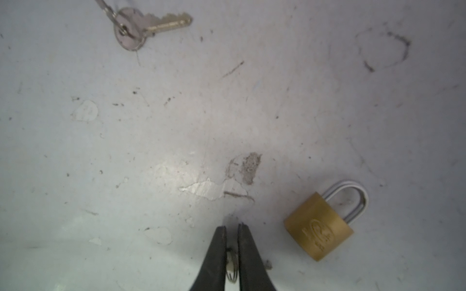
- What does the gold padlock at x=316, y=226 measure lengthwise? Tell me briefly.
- Maybe 4.4 centimetres.
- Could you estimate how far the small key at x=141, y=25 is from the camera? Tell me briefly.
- The small key at x=141, y=25 sits about 8.9 centimetres away.
